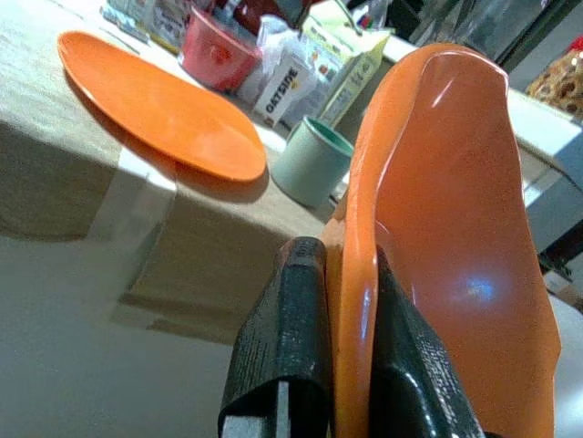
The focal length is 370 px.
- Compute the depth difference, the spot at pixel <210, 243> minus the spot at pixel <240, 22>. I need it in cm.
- approx. -31.2 cm
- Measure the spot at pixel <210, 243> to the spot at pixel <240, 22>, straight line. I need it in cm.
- approx. 48.7 cm
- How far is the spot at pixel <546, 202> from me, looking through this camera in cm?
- approx. 41.2 cm
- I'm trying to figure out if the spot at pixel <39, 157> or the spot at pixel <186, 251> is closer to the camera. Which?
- the spot at pixel <39, 157>
